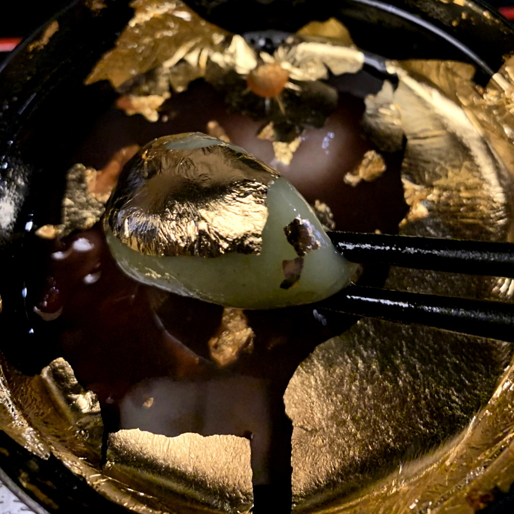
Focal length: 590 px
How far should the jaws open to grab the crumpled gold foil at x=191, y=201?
1.9 cm
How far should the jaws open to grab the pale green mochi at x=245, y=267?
2.5 cm
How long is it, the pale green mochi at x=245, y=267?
3.8 cm
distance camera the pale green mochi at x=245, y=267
9.1 cm
